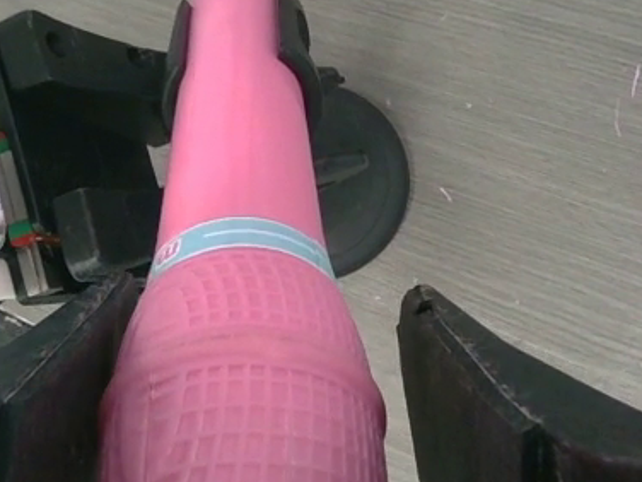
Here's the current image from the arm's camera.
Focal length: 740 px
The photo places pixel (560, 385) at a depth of 9.3 cm.
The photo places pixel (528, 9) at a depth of 40.0 cm.
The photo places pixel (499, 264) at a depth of 41.3 cm.
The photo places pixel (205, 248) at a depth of 13.0 cm.
